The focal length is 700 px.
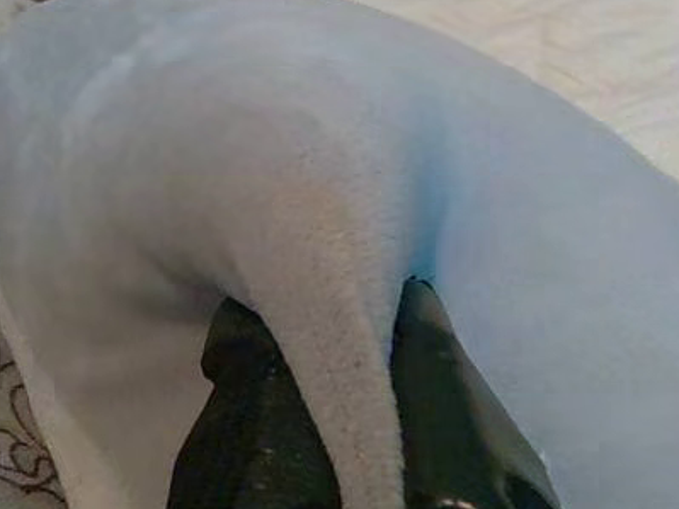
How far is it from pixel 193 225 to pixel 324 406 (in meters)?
0.036

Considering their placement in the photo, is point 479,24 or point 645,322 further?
point 479,24

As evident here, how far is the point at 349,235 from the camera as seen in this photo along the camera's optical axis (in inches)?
2.79

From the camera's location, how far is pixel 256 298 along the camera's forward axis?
0.073 meters

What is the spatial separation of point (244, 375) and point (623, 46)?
434mm

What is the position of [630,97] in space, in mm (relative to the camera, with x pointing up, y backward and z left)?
(88, -410, -163)

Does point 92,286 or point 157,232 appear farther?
point 92,286

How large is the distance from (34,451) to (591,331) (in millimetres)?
148

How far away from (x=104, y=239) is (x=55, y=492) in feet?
0.305

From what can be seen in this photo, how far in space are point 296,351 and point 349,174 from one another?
21 millimetres

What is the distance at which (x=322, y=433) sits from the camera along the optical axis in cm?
6.3

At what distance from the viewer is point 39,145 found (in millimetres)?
160

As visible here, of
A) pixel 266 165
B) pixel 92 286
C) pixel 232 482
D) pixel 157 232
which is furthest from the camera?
pixel 92 286

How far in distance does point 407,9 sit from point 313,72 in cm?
51.1

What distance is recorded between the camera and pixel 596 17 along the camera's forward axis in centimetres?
46.6

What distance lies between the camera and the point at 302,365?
6.6 cm

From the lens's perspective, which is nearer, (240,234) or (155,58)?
(240,234)

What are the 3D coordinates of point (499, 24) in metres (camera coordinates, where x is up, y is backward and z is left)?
(0.163, -0.508, -0.112)

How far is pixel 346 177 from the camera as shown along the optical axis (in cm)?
7.6

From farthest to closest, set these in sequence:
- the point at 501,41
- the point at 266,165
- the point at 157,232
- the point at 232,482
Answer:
the point at 501,41
the point at 157,232
the point at 266,165
the point at 232,482

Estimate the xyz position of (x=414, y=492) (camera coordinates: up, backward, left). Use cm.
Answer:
(-2.0, -5.8, -0.6)

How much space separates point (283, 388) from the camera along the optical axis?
6.6 centimetres

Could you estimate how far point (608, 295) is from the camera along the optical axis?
0.122 m
